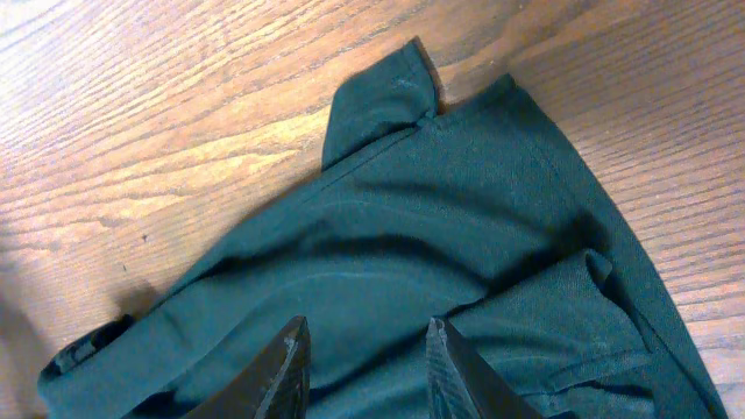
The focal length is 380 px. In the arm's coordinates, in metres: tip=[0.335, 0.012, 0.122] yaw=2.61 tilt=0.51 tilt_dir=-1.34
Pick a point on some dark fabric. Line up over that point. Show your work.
Dark fabric: pixel (454, 222)
Spot straight below the gripper: (450, 255)
Gap right in the image ≈ 0.002 m
Gap up in the image ≈ 0.019 m
Image right, in the arm's axes = (cos(yaw), sin(yaw)) = (cos(2.61), sin(2.61)) = (-0.862, 0.507)
Image up, in the arm's axes = (-sin(yaw), cos(yaw)) = (-0.507, -0.862)
Move = gap right × image right + gap up × image up = 0.002 × (-0.862, 0.507) + 0.019 × (-0.507, -0.862) = (-0.011, -0.015) m
New position = tip + move = (0.335, 0.012) + (-0.011, -0.015) = (0.324, -0.003) m
Length of the move = √((-0.011)² + (-0.015)²) = 0.019 m
Lined up before moving (within 0.02 m)? 0.019 < 0.02, so yes
